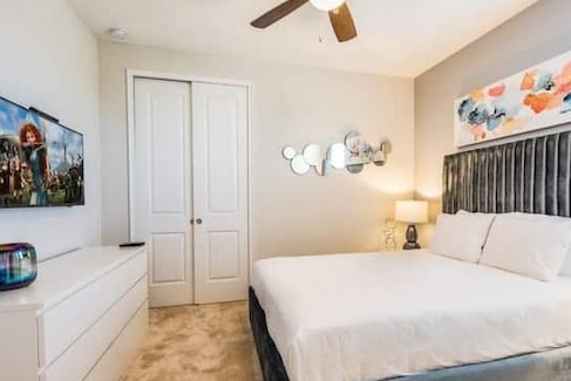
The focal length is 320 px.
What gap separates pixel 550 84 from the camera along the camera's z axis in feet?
7.64

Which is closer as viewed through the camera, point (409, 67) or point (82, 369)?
point (82, 369)

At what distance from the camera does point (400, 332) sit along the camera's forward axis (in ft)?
4.58

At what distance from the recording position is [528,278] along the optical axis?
6.25 ft

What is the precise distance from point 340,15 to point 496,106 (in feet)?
5.63

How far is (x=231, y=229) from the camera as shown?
362 centimetres

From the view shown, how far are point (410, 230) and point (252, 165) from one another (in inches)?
79.4

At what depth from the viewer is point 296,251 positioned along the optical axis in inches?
148

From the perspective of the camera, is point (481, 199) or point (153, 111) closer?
point (481, 199)

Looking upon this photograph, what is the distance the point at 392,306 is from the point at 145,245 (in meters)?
2.42

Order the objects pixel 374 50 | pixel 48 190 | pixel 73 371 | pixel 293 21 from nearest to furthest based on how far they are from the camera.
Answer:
pixel 73 371 → pixel 48 190 → pixel 293 21 → pixel 374 50

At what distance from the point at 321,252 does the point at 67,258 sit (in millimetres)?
2522

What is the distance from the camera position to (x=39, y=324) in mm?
1291

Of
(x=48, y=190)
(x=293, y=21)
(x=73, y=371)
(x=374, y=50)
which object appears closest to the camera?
(x=73, y=371)

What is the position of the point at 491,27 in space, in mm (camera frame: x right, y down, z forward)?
(1906, -1493, 2859)

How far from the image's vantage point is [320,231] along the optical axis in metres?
3.84

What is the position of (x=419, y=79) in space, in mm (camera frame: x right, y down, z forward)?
(1736, -1428, 4039)

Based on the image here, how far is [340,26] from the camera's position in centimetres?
231

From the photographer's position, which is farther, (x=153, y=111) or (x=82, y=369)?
(x=153, y=111)

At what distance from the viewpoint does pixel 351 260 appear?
2.51 meters

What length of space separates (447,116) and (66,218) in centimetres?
382

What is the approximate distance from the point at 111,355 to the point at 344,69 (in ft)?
11.9

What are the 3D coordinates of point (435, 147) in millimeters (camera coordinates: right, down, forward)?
(1809, -513, 3712)
